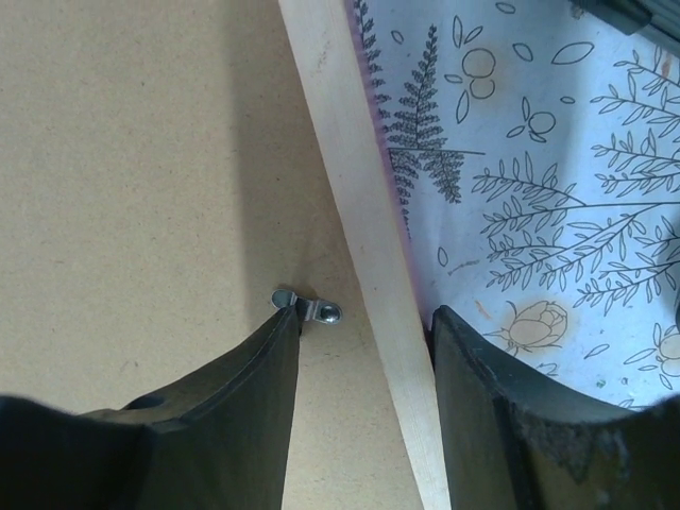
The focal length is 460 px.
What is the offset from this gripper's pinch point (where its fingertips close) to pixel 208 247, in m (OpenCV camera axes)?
(-0.051, -0.023, 0.005)

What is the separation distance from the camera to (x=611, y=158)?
0.12 meters

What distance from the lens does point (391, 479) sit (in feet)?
0.58

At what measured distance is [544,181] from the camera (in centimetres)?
13.1

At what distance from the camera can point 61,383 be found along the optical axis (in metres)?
0.18

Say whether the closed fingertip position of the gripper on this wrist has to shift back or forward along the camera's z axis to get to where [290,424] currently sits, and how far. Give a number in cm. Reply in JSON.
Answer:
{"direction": "back", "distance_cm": 2.5}

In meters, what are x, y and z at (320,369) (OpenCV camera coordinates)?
(-0.007, 0.041, 0.165)

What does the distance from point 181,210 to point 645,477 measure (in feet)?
0.46

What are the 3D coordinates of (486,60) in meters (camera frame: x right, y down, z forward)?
(0.040, -0.053, 0.123)

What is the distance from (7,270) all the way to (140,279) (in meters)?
0.05

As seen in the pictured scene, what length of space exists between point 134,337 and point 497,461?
14.2 cm

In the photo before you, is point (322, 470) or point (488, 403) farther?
point (322, 470)

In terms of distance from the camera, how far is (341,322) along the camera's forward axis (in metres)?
0.16

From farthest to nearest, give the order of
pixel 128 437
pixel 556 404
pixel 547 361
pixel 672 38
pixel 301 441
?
pixel 301 441 → pixel 547 361 → pixel 672 38 → pixel 556 404 → pixel 128 437

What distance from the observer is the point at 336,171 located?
0.449ft

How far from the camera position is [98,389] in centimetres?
18.1

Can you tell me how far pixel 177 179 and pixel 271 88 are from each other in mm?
41

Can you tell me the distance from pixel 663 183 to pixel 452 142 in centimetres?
6.1

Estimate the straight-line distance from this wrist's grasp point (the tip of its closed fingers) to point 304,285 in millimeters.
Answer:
23

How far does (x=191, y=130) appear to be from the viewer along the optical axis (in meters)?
0.14

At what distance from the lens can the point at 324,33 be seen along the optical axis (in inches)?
4.92

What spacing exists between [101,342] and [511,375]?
0.15 metres

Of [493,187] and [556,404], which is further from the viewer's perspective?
[493,187]

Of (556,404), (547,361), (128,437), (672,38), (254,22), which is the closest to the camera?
(128,437)

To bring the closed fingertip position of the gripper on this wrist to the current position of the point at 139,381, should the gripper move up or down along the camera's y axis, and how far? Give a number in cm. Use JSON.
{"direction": "down", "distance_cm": 2.8}

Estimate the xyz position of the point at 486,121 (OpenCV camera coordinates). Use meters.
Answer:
(0.042, -0.038, 0.129)
